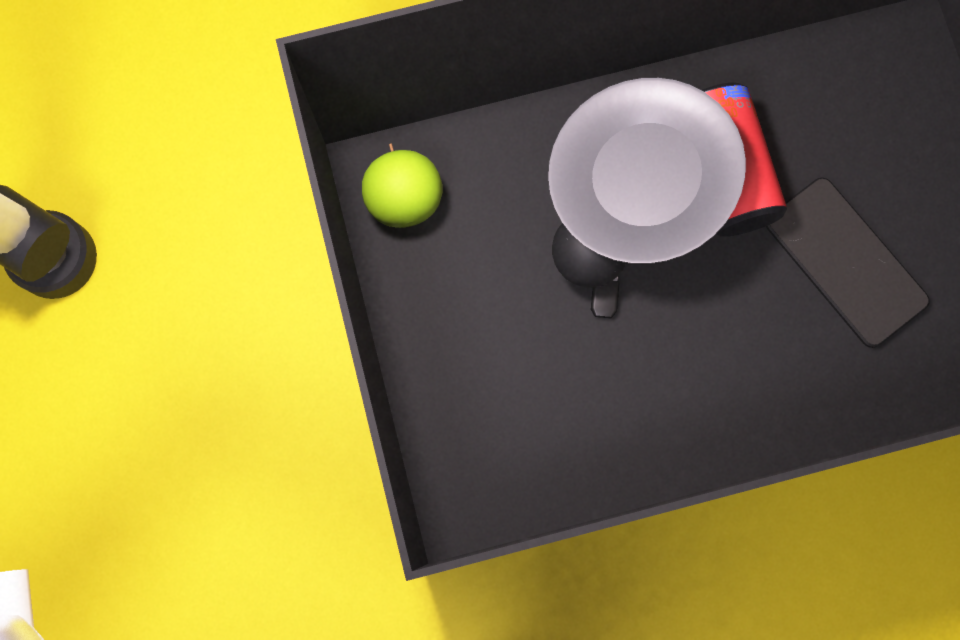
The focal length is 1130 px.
The photo places the phone at pixel (x=848, y=263) at a depth of 1010 mm.
The photo places the plate at pixel (x=647, y=170) at a depth of 961 mm.
The photo places the plug at pixel (x=605, y=299) at a depth of 1003 mm.
The photo places the spot at (x=323, y=17) at a depth of 1069 mm.
The photo places the spot at (x=943, y=302) at a depth of 1011 mm.
